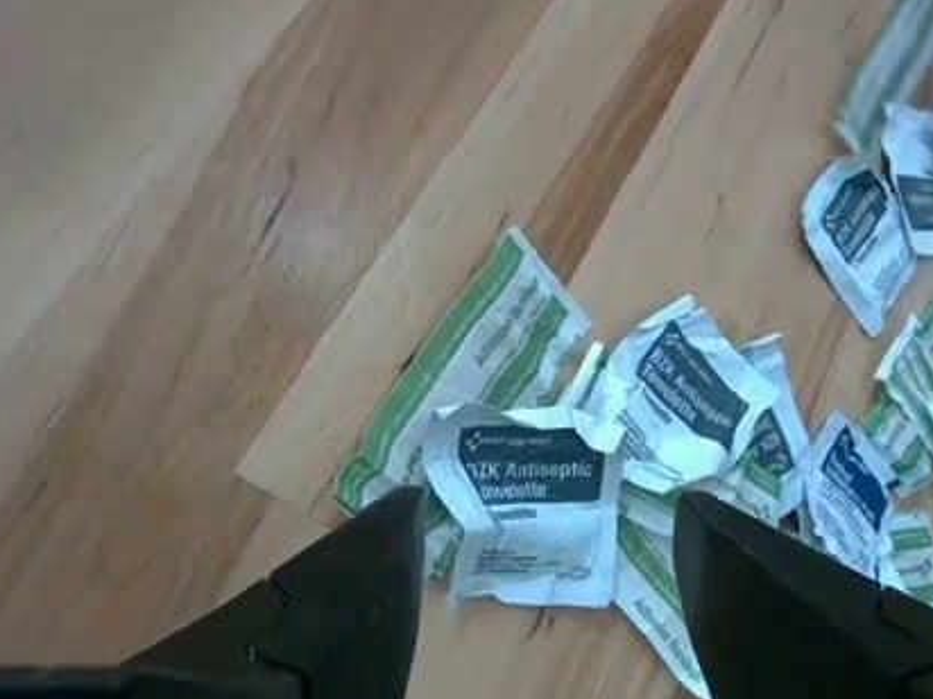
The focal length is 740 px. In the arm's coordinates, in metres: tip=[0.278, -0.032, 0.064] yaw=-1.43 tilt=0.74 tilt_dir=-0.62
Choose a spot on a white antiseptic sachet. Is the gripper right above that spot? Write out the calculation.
White antiseptic sachet: pixel (528, 482)
Where the gripper would land: (388, 532)
Error right in the image ≈ 0.032 m
Error up in the image ≈ 0.011 m
Image right, in the arm's axes = (cos(yaw), sin(yaw)) = (cos(-1.43), sin(-1.43)) = (0.140, -0.990)
Image up, in the arm's axes = (-sin(yaw), cos(yaw)) = (0.990, 0.140)
Move = error right × image right + error up × image up = 0.032 × (0.140, -0.990) + 0.011 × (0.990, 0.140) = (0.015, -0.030) m
Target = tip + move = (0.278, -0.032) + (0.015, -0.030) = (0.293, -0.062) m
Distance to move = √(0.015² + (-0.030)²) = 0.034 m
Lined up (within 0.02 m)? 0.034 ≥ 0.02, so no
